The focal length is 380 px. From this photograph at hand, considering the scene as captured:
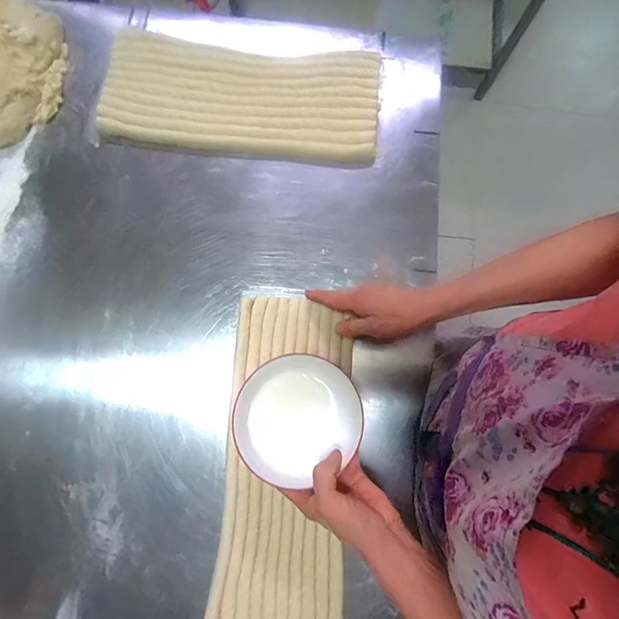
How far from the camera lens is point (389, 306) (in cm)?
43.9

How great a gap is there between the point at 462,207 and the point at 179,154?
1659 mm

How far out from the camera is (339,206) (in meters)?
0.578

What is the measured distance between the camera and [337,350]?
52.3cm

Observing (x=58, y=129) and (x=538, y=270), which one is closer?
(x=538, y=270)

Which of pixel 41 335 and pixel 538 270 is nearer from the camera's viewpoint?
pixel 538 270

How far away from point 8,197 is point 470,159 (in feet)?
6.548

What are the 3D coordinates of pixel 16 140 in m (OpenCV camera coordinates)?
(-0.463, -0.267, 0.598)

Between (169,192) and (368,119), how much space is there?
32.8 centimetres

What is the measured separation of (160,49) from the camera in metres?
0.608

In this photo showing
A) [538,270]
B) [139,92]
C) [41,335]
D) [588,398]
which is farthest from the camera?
[139,92]

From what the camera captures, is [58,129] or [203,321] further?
[58,129]

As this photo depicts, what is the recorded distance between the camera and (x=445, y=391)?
0.432m

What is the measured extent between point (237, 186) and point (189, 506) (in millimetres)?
457

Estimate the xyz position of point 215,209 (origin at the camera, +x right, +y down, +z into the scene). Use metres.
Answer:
(-0.144, -0.153, 0.578)

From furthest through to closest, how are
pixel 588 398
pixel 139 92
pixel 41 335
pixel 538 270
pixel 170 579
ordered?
pixel 139 92 → pixel 41 335 → pixel 170 579 → pixel 538 270 → pixel 588 398

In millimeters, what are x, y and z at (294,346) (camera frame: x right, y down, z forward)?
(-20, 52, 528)

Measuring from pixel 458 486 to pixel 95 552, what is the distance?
1.567 ft

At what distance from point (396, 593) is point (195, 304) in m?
0.417

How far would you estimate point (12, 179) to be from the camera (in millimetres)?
582

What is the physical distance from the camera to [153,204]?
578 millimetres

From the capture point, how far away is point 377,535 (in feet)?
1.130

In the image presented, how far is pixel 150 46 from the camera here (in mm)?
608
